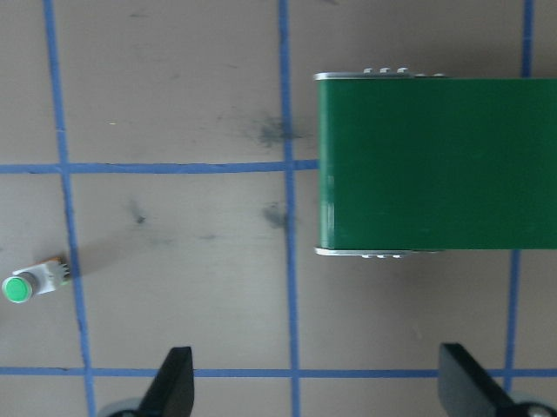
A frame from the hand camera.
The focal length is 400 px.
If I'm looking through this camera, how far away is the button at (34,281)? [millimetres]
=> 401 mm
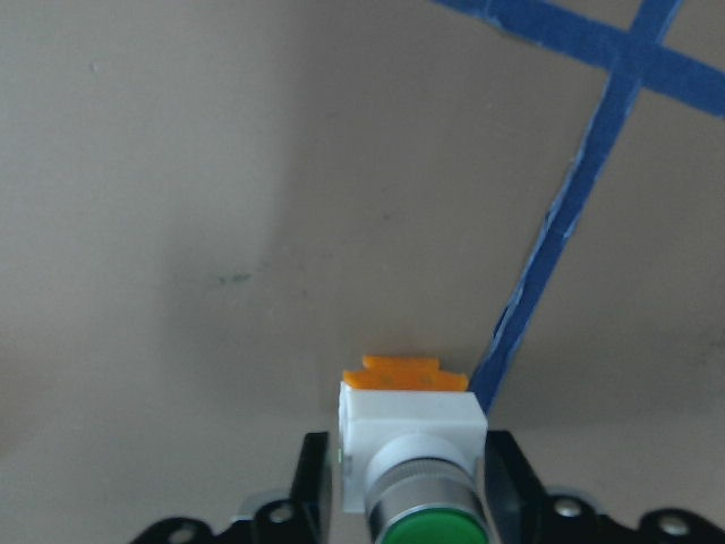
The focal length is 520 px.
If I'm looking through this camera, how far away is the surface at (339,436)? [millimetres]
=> 171 mm
